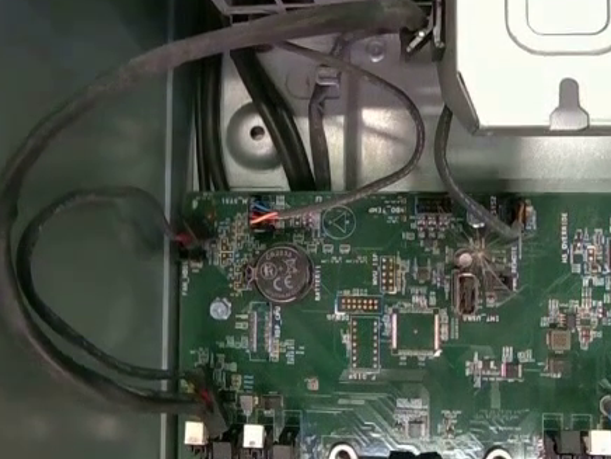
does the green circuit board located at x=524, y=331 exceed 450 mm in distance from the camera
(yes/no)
no
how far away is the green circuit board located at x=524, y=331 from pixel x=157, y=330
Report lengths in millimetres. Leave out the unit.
131
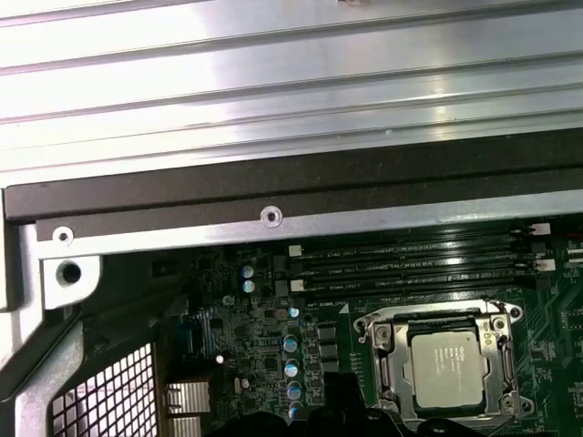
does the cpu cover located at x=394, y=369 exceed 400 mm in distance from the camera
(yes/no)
no
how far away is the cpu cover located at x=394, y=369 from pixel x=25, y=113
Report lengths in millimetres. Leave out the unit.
314
